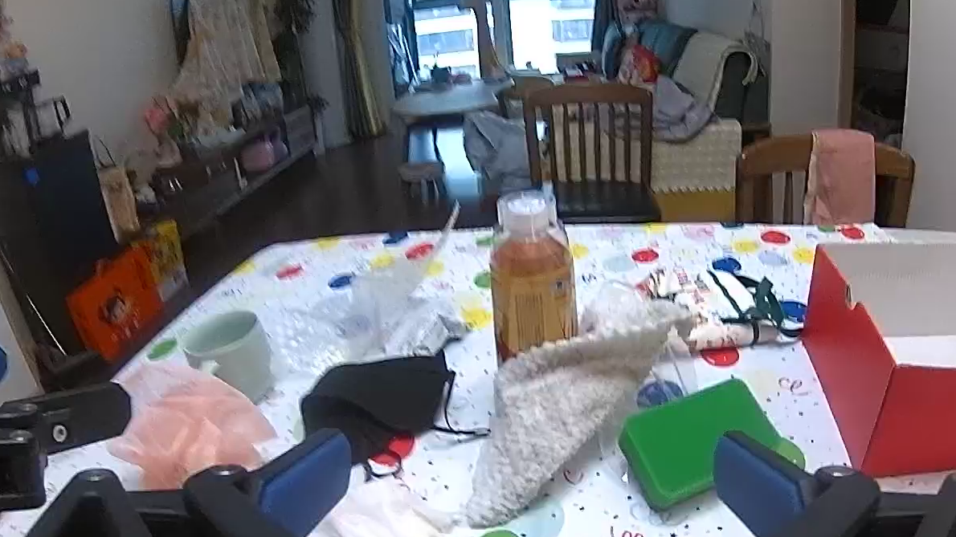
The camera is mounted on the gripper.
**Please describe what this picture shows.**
The picture shows a cluttered table holding a bottle, a cup, cloths and an open box, with gripper fingers in the foreground and a living area with chairs and a sofa behind.

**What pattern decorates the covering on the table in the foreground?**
Multicoloured dots on white

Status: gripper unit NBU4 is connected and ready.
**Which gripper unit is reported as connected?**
Unit NBU4

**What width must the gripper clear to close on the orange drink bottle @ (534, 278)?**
6.1 cm.

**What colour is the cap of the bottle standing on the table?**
The cap of the bottle is white.

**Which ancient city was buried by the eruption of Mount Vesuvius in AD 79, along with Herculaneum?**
Pompeii

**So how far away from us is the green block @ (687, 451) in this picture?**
39.3 cm.

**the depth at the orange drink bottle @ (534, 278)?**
43.0 cm.

